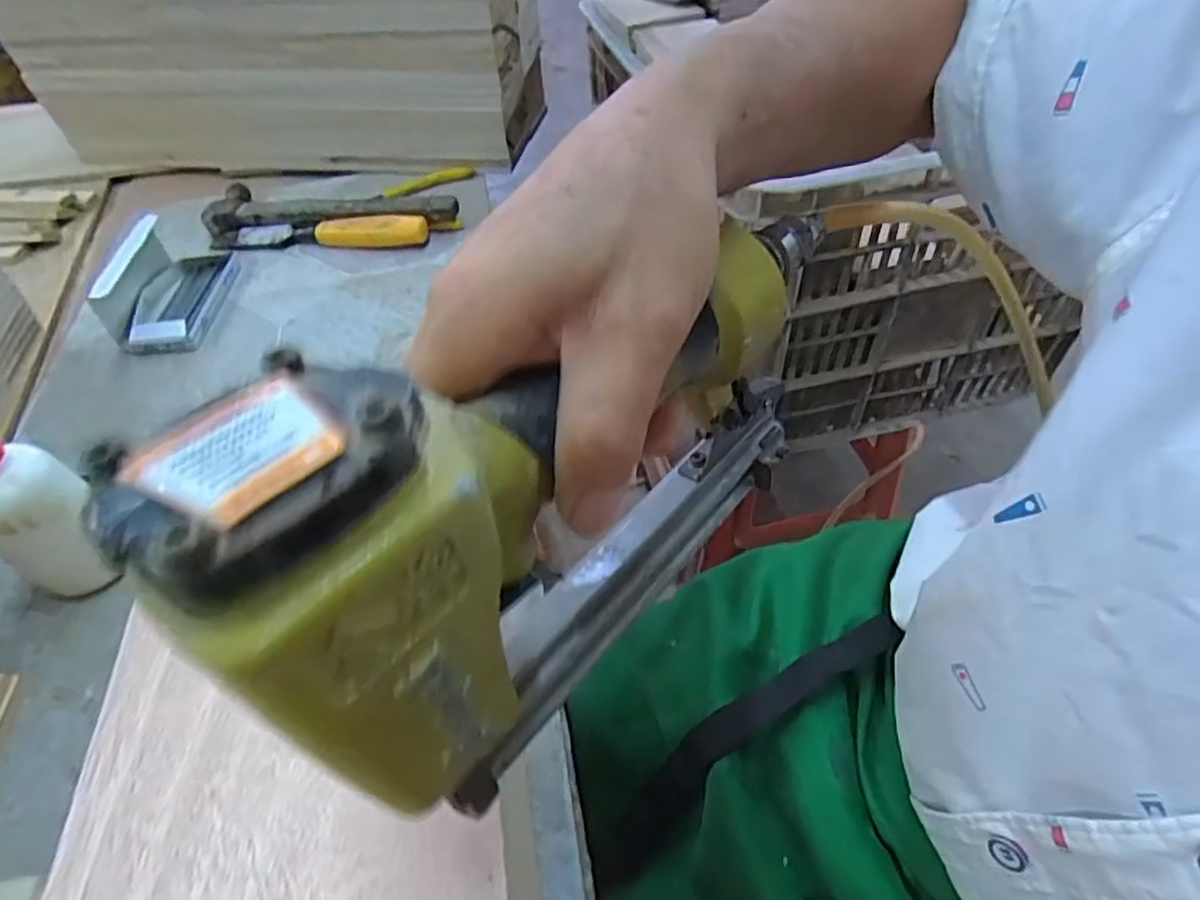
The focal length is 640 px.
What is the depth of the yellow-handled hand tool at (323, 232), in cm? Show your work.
Edges: (246, 242), (428, 241)
Actual span parallel to the image plane: about 18.4 cm
Span in pixels = sqrt((428 - 246)^2 + (242 - 241)^2) = 182 px
Distance = focal length * actual span / span in pixels = 640 * 18.4 / 182 = 64.7 cm
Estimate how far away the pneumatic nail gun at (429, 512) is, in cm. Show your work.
Edges: (83, 457), (807, 256)
Actual span parallel to the image plane: about 23.2 cm
Span in pixels = sqrt((807 - 83)^2 + (457 - 256)^2) = 751 px
Distance = focal length * actual span / span in pixels = 640 * 23.2 / 751 = 19.8 cm
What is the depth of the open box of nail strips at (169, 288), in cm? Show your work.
Edges: (158, 216), (100, 321)
Actual span parallel to the image plane: about 10.9 cm
Span in pixels = sqrt((158 - 100)^2 + (321 - 216)^2) = 120 px
Distance = focal length * actual span / span in pixels = 640 * 10.9 / 120 = 58.1 cm
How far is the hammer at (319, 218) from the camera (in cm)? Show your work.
Edges: (200, 216), (458, 216)
Actual span parallel to the image plane: about 26.4 cm
Span in pixels = 458 - 200 = 258 px
Distance = focal length * actual span / span in pixels = 640 * 26.4 / 258 = 65.5 cm
